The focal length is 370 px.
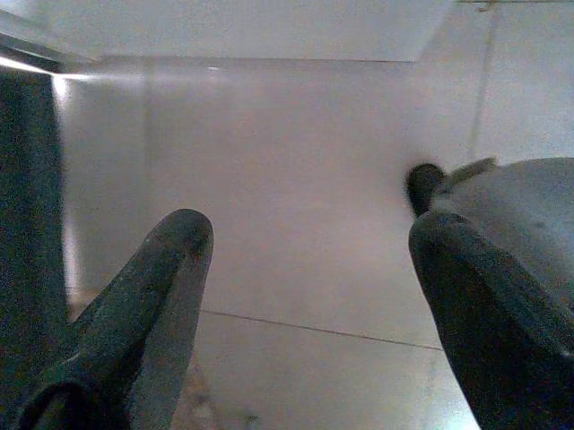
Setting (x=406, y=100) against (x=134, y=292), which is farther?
(x=406, y=100)

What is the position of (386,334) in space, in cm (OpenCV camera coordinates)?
(16.9, 21.2, 64.0)

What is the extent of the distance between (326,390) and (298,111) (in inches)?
20.11

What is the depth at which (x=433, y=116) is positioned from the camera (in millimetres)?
566

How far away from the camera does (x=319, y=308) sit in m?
0.66

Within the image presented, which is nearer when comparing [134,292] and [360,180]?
[134,292]

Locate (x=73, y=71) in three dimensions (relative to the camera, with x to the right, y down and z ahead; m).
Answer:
(-0.400, -0.265, 0.673)

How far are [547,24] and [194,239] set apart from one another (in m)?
0.65

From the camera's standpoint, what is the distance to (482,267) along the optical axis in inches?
2.84

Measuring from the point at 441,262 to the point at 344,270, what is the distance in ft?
1.83

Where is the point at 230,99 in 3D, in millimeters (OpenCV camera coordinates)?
(-102, -195, 625)

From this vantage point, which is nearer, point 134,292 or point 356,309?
point 134,292

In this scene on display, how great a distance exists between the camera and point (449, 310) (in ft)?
0.28

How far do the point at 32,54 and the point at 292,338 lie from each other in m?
0.68

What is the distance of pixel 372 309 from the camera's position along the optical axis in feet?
2.09

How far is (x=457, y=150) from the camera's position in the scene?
0.57 m

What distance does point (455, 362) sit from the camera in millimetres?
87

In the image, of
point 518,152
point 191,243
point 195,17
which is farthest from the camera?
point 518,152

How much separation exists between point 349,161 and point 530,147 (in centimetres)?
27.1

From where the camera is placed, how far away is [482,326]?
72mm

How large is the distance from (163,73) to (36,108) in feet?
0.82

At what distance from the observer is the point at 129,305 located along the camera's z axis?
0.06 m

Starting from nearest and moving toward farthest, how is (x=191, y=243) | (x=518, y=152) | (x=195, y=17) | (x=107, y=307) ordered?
(x=107, y=307) → (x=191, y=243) → (x=195, y=17) → (x=518, y=152)
